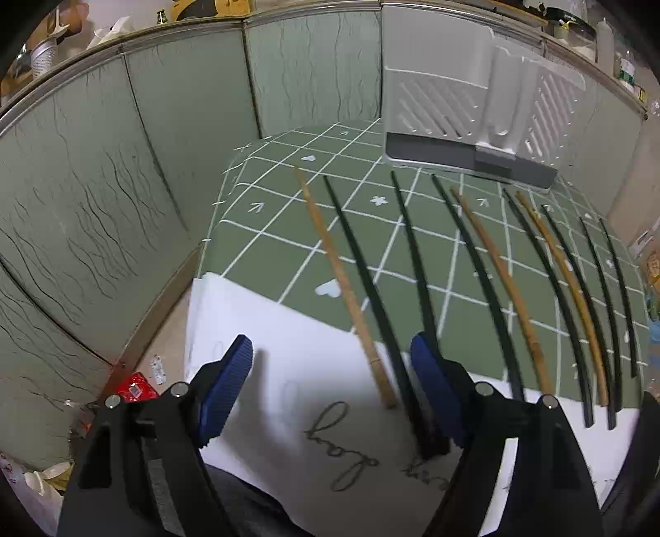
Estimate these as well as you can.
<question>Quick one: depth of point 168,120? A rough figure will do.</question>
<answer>In this image, the depth of point 168,120 is roughly 46 cm.</answer>
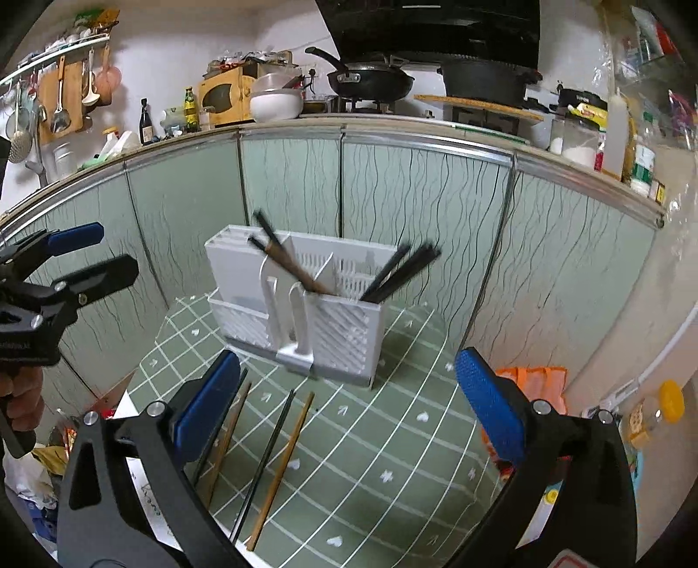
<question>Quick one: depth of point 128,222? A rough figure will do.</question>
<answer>In this image, the depth of point 128,222 is roughly 60 cm.</answer>
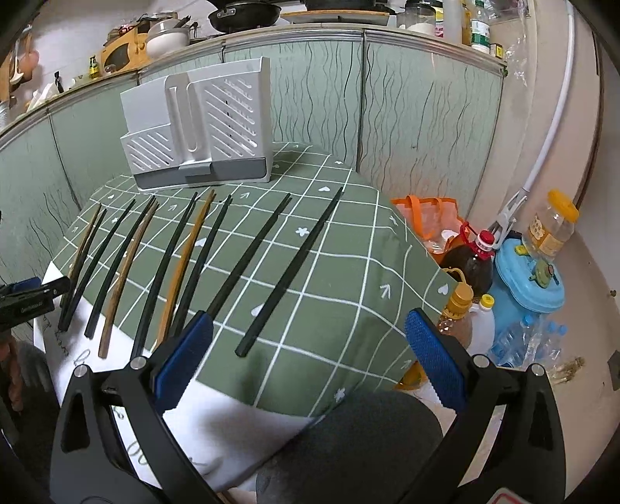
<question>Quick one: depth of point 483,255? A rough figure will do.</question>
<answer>In this image, the depth of point 483,255 is roughly 44 cm.</answer>
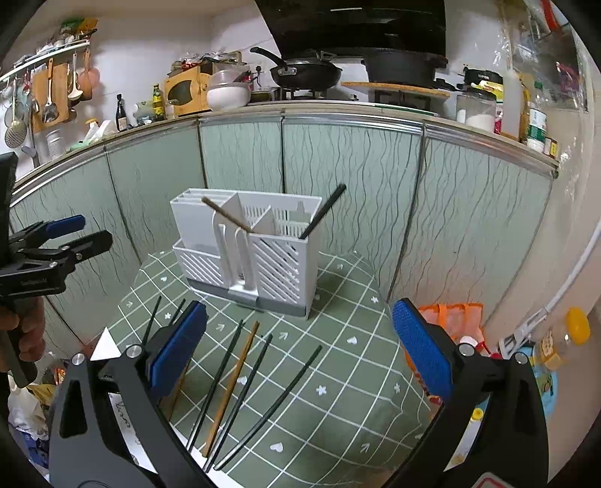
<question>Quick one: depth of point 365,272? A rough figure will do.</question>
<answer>In this image, the depth of point 365,272 is roughly 48 cm.</answer>
